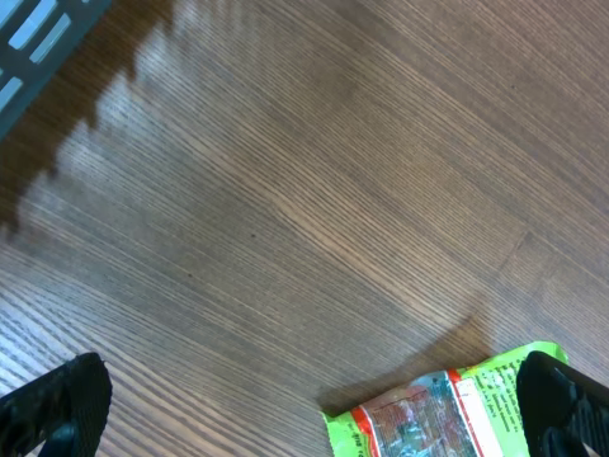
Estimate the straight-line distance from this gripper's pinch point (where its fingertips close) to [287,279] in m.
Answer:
0.176

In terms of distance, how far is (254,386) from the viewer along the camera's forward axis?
27.0cm

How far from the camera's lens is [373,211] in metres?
0.279

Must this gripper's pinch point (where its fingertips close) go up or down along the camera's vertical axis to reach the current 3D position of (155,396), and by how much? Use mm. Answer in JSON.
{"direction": "down", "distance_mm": 72}

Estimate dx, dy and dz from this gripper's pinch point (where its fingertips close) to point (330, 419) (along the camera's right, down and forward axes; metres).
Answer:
(0.016, 0.093, 0.176)

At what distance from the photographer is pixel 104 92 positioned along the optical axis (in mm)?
248

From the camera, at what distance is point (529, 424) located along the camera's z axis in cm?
8.8

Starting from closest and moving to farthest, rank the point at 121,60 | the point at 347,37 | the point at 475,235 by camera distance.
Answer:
the point at 121,60 → the point at 347,37 → the point at 475,235

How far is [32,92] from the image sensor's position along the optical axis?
8.73 inches

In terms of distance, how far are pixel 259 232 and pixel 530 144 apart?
20.8 centimetres

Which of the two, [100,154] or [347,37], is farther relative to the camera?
[347,37]

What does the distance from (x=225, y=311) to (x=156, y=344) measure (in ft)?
0.152

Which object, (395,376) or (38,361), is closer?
(38,361)

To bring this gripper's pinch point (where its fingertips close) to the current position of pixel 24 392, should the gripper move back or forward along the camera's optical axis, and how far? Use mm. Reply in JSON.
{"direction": "back", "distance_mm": 21}

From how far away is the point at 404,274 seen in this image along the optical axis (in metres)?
0.284

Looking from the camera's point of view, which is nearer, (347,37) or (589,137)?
(347,37)

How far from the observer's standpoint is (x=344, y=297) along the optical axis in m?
0.277

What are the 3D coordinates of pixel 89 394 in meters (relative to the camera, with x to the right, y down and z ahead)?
(-0.046, 0.036, 0.090)

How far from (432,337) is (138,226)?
0.210m

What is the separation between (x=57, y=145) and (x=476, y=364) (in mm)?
313

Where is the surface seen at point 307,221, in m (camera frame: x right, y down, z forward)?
(0.002, -0.005, 0.271)

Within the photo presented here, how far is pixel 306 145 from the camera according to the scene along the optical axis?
26.9cm

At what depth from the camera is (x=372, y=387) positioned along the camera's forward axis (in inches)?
11.15

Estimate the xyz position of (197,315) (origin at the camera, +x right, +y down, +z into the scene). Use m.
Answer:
(-0.068, 0.055, 0.263)

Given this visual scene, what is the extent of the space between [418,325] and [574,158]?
0.174 metres

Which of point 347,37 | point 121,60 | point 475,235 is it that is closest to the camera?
point 121,60

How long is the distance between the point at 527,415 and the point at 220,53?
248 mm
